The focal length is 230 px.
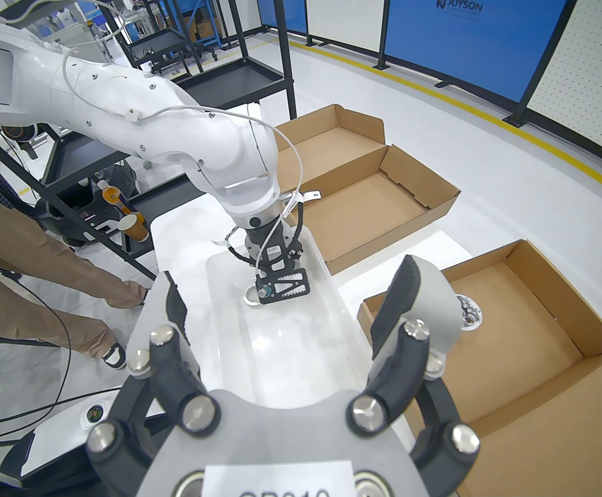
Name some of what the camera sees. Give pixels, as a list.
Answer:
- clear bin [281,348]

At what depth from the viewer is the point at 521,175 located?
117.5 cm

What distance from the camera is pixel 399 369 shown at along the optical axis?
67mm

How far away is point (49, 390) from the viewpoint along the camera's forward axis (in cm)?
100.6

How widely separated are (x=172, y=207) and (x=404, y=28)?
7.318ft

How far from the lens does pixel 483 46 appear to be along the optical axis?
4.269 ft

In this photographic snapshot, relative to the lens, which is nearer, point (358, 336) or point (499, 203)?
point (358, 336)

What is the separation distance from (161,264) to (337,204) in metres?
0.436

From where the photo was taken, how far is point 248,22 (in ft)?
9.877

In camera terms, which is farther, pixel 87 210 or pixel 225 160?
pixel 87 210

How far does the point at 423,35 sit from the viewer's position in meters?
1.568

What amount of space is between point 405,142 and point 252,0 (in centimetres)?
330.3

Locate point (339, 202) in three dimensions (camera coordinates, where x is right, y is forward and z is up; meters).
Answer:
(0.111, 0.557, 0.112)

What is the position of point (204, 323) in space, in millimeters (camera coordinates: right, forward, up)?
(-172, 437, -144)

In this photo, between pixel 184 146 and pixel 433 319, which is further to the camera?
pixel 184 146

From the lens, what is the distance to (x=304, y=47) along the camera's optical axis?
259.7 centimetres

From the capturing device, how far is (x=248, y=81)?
749mm

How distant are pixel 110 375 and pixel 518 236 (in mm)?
1976
